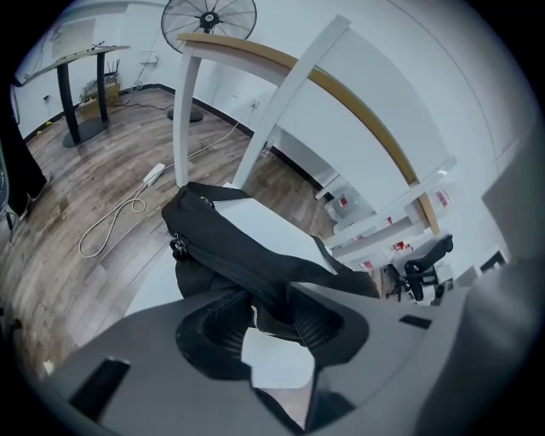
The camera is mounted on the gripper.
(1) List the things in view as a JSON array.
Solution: ["black bag", "white furniture with wood-coloured trim", "fan", "desk with dark legs", "white power strip", "cable", "black office chair", "cardboard box", "gripper"]
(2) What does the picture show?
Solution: A fisheye view from a gripper shows a black bag on a white surface beside white wooden-framed furniture, in a room with a wood-look floor, a fan and a desk.
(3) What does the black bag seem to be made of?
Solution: Fabric
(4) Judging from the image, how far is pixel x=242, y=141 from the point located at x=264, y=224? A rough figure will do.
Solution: My estimate is 139 centimetres.
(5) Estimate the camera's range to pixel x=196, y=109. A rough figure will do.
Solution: The camera is 130 centimetres from pixel x=196, y=109.
